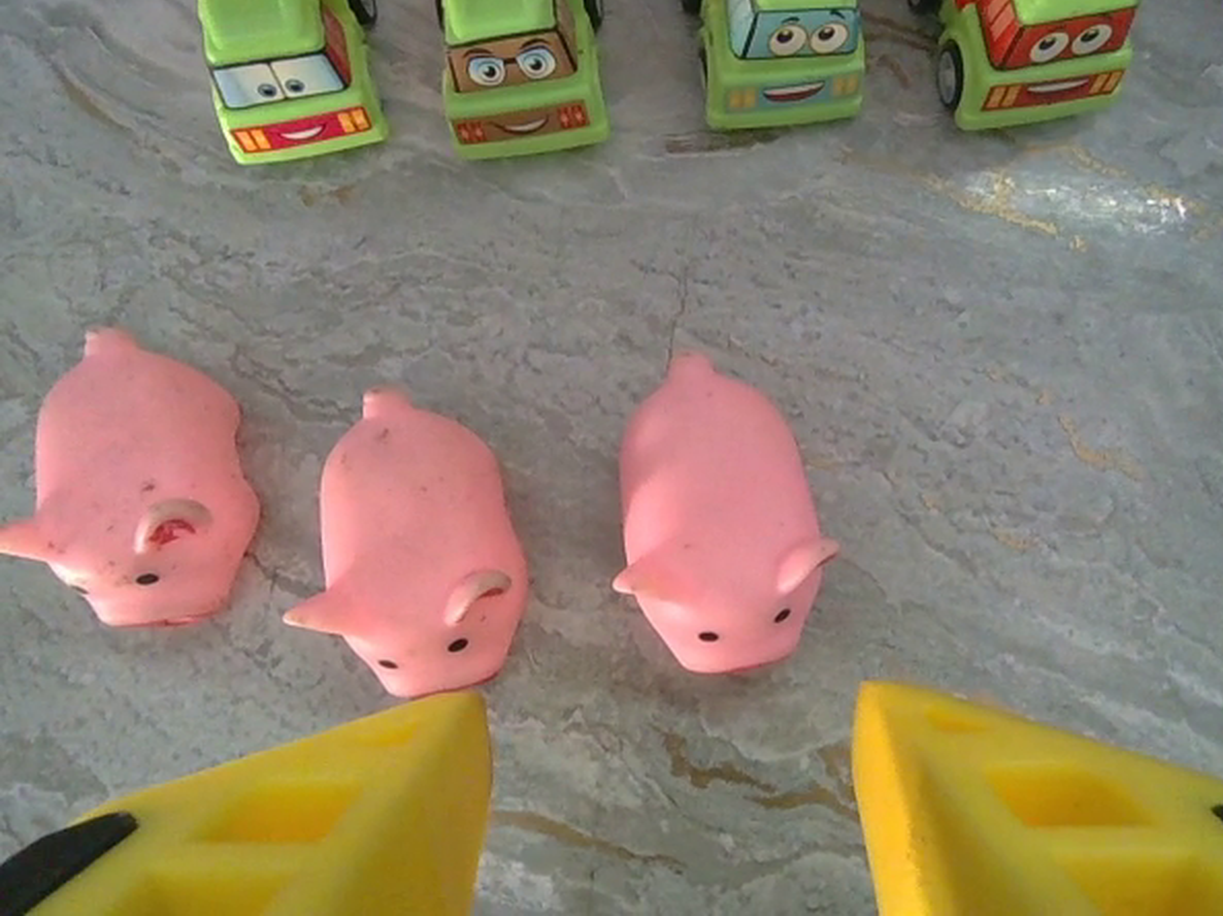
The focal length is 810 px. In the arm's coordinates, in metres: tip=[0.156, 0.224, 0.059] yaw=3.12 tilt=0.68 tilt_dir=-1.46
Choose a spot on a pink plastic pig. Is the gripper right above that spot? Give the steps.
Pink plastic pig: at (714, 525)
Spot straight below the gripper: (700, 688)
Error right in the picture ≈ 0.004 m
Error up in the picture ≈ 0.025 m
Picture right, in the arm's axes = (cos(yaw), sin(yaw)) = (cos(3.12), sin(3.12)) = (-1.000, 0.022)
Picture up, in the arm's axes = (-sin(yaw), cos(yaw)) = (-0.022, -1.000)
Move = error right · picture right + error up · picture up = 0.004 · (-1.000, 0.022) + 0.025 · (-0.022, -1.000) = (-0.005, -0.025) m
Goal = tip + move = (0.156, 0.224) + (-0.005, -0.025) = (0.151, 0.199) m
Length of the move = √((-0.005)² + (-0.025)²) = 0.025 m
Lined up (within 0.02 m)? 0.025 ≥ 0.02, so no
